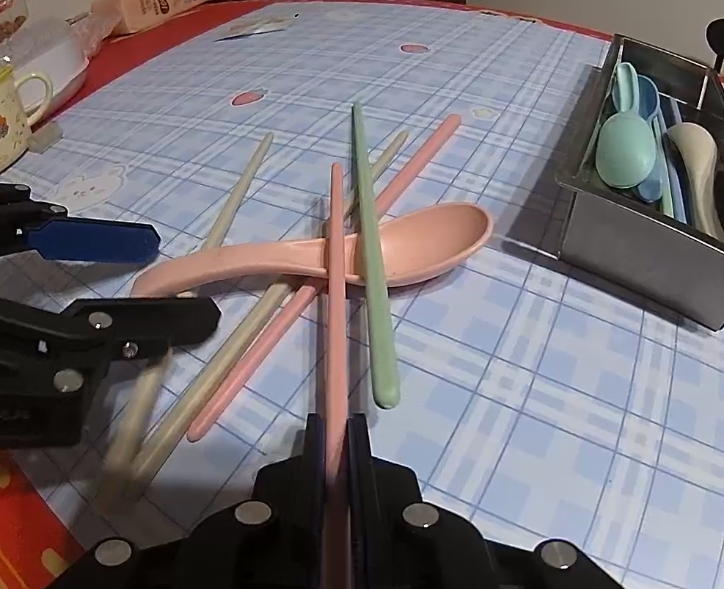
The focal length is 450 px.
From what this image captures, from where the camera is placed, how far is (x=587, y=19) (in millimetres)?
936

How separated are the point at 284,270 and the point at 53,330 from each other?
3.35 inches

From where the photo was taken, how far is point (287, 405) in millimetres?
140

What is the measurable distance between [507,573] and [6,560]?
159mm

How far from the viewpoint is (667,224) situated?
0.421 feet

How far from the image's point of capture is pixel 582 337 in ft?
0.489

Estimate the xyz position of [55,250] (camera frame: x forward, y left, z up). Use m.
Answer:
(0.151, 0.123, 0.019)

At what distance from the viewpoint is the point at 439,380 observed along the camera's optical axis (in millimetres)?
143

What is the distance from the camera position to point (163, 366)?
6.04 inches

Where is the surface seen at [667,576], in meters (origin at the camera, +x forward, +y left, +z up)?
(0.089, -0.091, -0.080)

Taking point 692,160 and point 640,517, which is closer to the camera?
point 640,517

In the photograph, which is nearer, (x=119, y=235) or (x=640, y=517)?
(x=640, y=517)

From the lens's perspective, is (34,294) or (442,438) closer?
(442,438)

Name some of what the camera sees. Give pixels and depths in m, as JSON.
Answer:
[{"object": "steel utensil box", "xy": [665, 261], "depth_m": 0.141}, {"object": "blue-green spoon", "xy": [626, 152], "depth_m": 0.199}, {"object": "pink chopstick", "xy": [336, 277], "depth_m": 0.158}, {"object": "green chopstick", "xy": [373, 261], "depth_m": 0.158}, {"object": "blue checked desk", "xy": [556, 446], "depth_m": 0.123}, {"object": "cream spoon", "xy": [703, 166], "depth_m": 0.191}]

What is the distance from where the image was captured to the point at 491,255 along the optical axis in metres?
0.179

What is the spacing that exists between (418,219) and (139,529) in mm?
148

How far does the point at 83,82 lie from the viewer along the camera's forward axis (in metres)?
0.445

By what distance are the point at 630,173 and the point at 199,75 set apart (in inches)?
14.39
